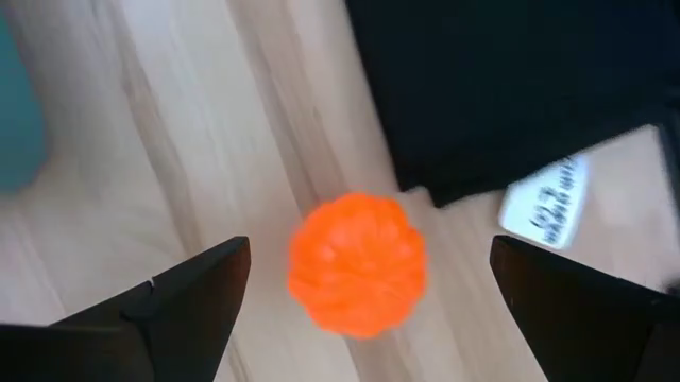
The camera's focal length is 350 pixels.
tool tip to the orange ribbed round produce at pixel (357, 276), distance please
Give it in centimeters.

0.9

